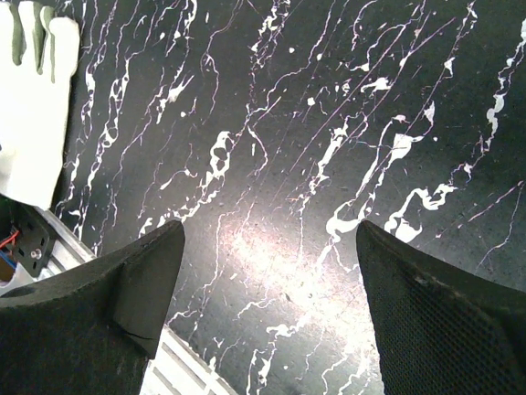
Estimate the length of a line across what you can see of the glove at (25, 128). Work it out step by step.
Physical span ≈ 25.9 cm
Edge pixels: (20, 201), (35, 2)
Apparent span = √((35 − 20)² + (201 − 2)²) = 200 px
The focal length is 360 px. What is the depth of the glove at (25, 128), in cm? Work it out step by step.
Depth = focal length × physical span ÷ apparent span = 360 × 25.9 ÷ 200 = 46.6 cm
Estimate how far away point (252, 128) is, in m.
0.315
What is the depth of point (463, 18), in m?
0.239
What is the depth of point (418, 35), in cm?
25.2
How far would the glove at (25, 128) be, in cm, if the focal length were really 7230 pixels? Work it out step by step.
Depth = focal length × physical span ÷ apparent span = 7230 × 25.9 ÷ 200 = 936.3 cm
